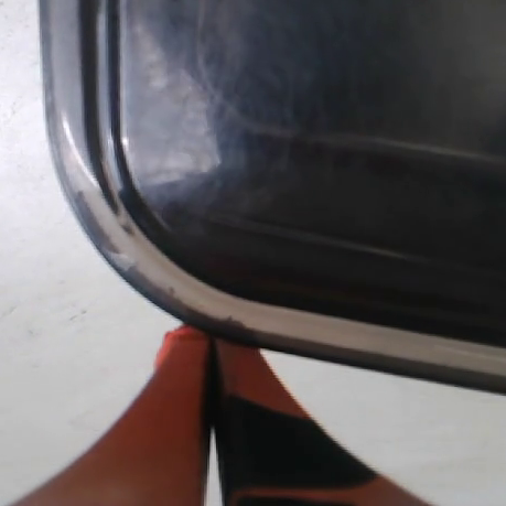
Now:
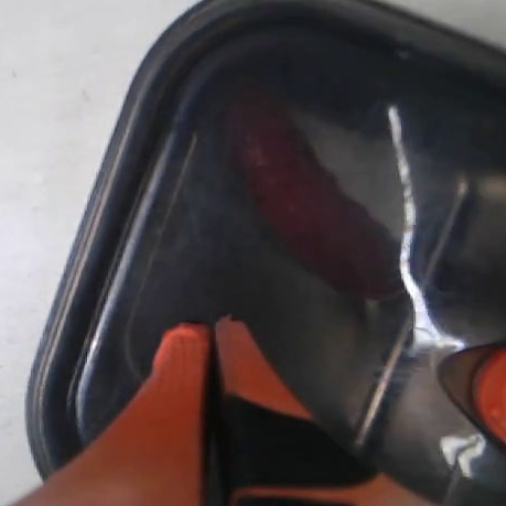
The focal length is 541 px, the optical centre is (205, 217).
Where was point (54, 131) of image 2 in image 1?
out of view
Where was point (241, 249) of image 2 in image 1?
out of view
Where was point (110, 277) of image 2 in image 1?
out of view
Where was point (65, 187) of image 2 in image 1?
out of view
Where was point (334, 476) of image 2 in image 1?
on the gripper
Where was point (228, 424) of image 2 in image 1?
on the gripper
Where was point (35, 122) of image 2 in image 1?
out of view
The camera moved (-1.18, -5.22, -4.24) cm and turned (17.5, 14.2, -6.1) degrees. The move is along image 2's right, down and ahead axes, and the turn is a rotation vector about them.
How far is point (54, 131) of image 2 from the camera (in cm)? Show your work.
Same point in image 1: out of view, so can't triangulate
Depth ≈ 19.5 cm
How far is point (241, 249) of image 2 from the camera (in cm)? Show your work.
Same point in image 1: out of view, so can't triangulate
Depth ≈ 19.1 cm
